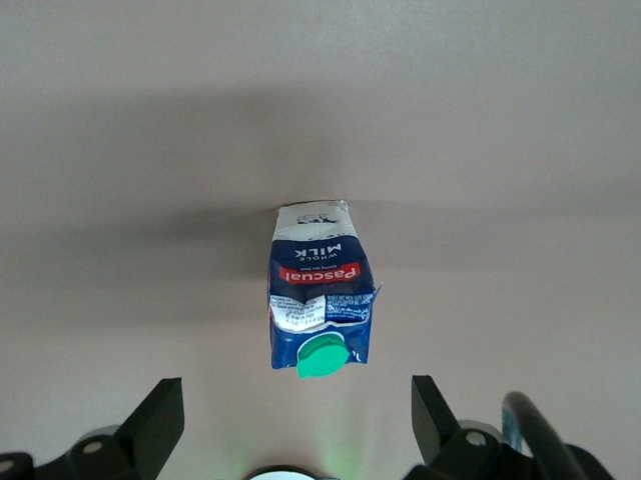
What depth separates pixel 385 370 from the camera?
52.6 cm

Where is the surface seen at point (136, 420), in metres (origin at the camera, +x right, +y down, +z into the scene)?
(-0.057, 0.055, 0.117)

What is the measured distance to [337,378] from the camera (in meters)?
0.53

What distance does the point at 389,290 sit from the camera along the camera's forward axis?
470mm

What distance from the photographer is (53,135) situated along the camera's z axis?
379mm

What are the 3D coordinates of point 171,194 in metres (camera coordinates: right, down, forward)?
(-0.160, -0.050, 0.410)

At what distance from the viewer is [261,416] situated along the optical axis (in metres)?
0.56

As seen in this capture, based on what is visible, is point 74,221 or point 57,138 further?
point 74,221

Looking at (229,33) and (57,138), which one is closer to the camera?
(229,33)

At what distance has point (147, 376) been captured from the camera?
1.698 ft

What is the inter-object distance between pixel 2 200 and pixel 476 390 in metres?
0.63

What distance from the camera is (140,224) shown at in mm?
423

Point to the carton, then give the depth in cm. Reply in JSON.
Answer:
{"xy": [321, 290], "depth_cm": 24.7}

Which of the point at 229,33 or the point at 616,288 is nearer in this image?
the point at 229,33

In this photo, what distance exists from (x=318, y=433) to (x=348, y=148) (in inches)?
16.71

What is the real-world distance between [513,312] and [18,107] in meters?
0.59

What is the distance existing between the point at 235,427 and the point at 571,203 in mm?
531

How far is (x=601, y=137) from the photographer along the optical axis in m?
0.40
